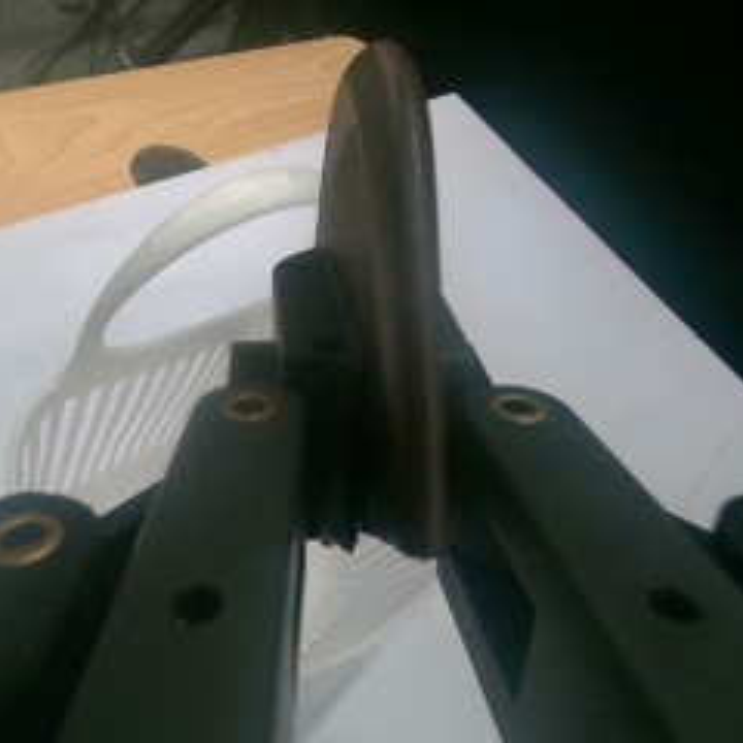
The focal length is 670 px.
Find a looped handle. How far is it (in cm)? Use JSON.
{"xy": [273, 190], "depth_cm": 15.0}
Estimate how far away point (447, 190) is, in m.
0.435
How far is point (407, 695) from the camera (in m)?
0.249
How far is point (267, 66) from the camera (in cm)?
46.7
